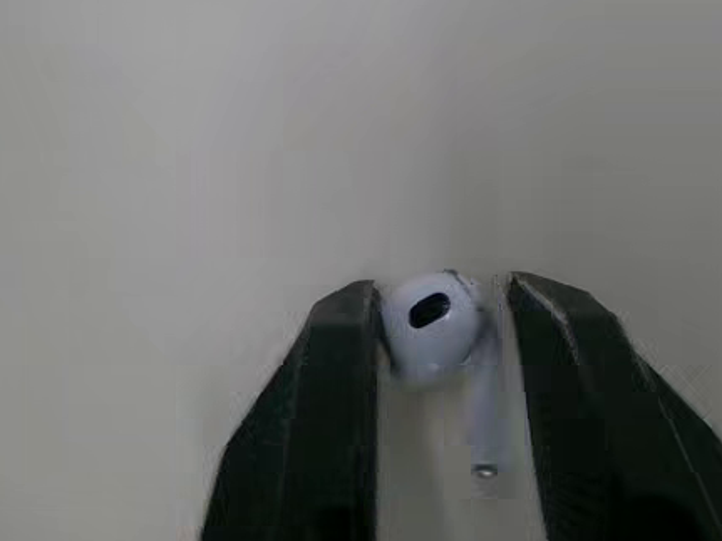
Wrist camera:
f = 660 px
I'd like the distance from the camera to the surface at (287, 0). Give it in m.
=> About 0.099 m.
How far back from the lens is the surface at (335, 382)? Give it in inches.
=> About 2.9 in.
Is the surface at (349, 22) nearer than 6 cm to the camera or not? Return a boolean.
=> False
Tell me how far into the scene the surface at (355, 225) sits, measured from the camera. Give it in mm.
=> About 104 mm.
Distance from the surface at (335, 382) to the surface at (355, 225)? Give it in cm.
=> About 3.6 cm.
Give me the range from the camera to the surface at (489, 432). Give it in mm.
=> About 103 mm.
